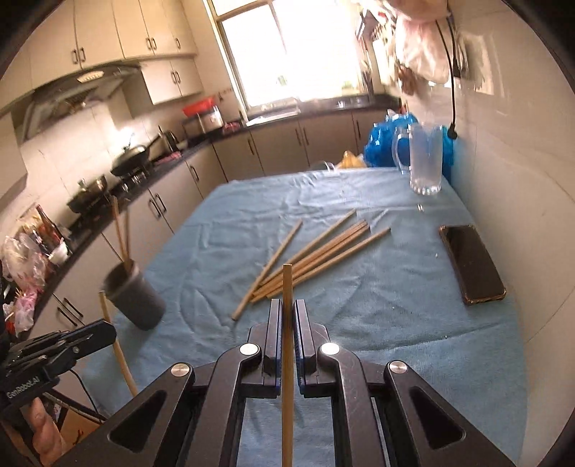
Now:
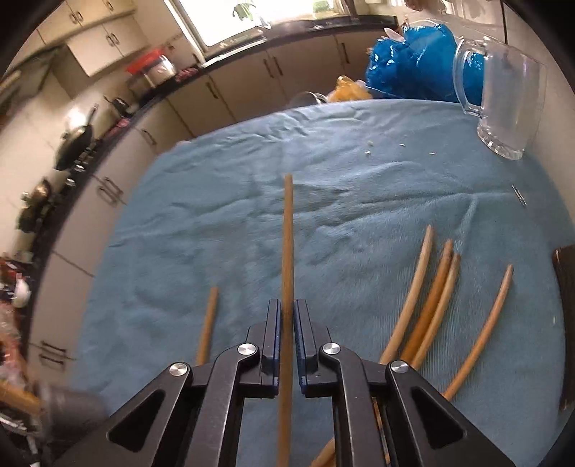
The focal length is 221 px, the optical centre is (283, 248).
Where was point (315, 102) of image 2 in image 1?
[325, 169]
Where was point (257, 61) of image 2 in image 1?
[290, 129]
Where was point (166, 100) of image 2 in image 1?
[212, 146]
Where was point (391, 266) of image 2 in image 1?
[339, 230]
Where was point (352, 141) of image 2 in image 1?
[335, 189]
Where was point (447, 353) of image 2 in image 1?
[361, 256]
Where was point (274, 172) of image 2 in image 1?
[295, 200]
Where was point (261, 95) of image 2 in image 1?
[289, 158]
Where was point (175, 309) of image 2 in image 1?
[238, 246]
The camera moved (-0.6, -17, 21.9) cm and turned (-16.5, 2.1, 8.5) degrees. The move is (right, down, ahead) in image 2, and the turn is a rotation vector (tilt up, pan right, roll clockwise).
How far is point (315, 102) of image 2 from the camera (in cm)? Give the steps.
Match in image 1: (325, 169)
Lens distortion: too large to triangulate
Estimated depth ≈ 51.4 cm
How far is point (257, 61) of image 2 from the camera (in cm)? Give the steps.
Match in image 1: (290, 129)
Lens distortion: too large to triangulate
Estimated depth ≈ 87.0 cm
